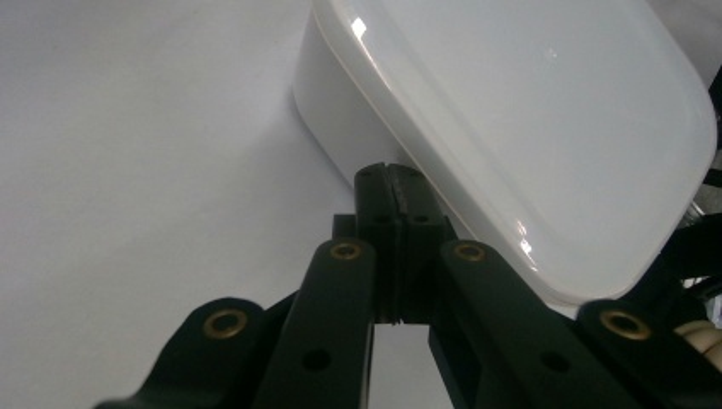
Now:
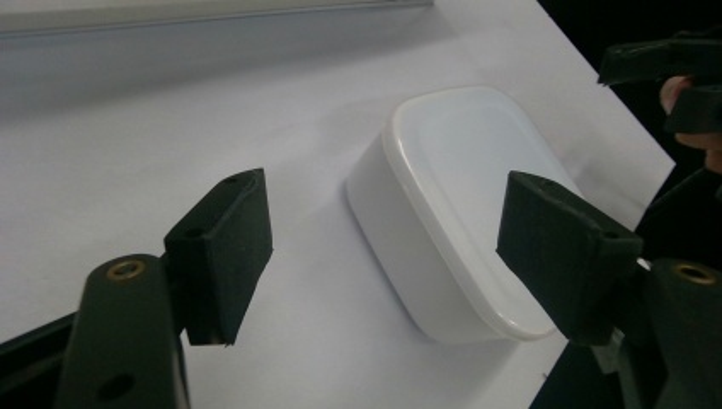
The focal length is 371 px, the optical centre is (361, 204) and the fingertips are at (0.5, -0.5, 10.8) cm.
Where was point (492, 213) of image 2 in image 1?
[520, 104]
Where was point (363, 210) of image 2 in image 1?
[321, 127]
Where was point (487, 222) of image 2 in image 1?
[515, 118]
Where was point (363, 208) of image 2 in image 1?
[319, 124]
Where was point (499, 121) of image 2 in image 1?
out of view
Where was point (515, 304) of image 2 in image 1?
[561, 248]
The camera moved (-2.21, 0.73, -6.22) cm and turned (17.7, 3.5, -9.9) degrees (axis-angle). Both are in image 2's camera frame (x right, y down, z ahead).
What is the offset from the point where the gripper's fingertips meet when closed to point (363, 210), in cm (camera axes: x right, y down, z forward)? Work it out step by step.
Match in image 1: (321, 127)
Lens distortion: small
Without the rotation = (321, 127) rotated by (-17.7, -3.5, 9.9) degrees = (303, 235)
Parallax in x = 303 - 363 = -60 px
Pixels from centre = 303 - 361 = -58 px
Depth = (focal length · move right - pixels from centre · move ahead) / parallax = (371 · (-2.21) - (-58) · (-6.22)) / (-60) = (-819.91 - 360.76) / (-60) = -1180.67 / (-60) = 19.7 cm
Right of the camera = (x - centre x) · depth / focal length = (363 - 361) · 19.7 / 371 = 0.1 cm
Down from the camera = (y - centre y) · depth / focal length = (210 - 204) · 19.7 / 371 = 0.3 cm
From the fingertips = (right, down, depth) - fingertips = (0.1, 0.3, 19.7) - (0.5, -0.5, 10.8) = (-0.4, 0.8, 8.9) cm
Between the fingers? no
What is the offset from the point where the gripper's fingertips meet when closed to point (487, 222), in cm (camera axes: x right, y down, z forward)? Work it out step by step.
Match in image 1: (515, 118)
Lens distortion: small
Without the rotation = (515, 118) rotated by (-17.7, -3.5, 9.9) degrees = (490, 259)
Parallax in y = 259 - 222 = 37 px
Pixels from centre = 259 - 204 = 55 px
Depth = (focal length · move down - pixels from centre · move ahead) / parallax = (371 · 0.73 - 55 · (-6.22)) / 37 = (270.83 - (-342.1)) / 37 = 612.93 / 37 = 16.6 cm
Right of the camera = (x - centre x) · depth / focal length = (487 - 361) · 16.6 / 371 = 5.6 cm
Down from the camera = (y - centre y) · depth / focal length = (222 - 204) · 16.6 / 371 = 0.8 cm
From the fingertips = (right, down, depth) - fingertips = (5.6, 0.8, 16.6) - (0.5, -0.5, 10.8) = (5.1, 1.3, 5.8) cm
Between the fingers? no
